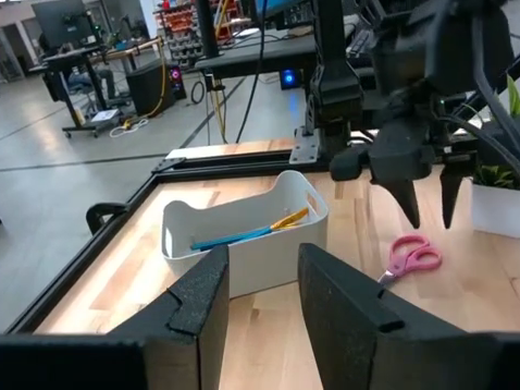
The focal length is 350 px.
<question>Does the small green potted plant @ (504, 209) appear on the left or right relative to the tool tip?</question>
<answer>Right.</answer>
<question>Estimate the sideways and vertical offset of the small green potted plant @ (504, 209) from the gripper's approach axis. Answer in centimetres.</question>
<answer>Right: 30.0cm; down: 9.4cm.</answer>
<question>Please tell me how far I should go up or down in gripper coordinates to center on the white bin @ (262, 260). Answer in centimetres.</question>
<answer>Down: 14.6cm.</answer>
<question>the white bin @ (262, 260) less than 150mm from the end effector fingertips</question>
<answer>No.</answer>
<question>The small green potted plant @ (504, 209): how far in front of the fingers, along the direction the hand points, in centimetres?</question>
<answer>Approx. 27.5cm.</answer>
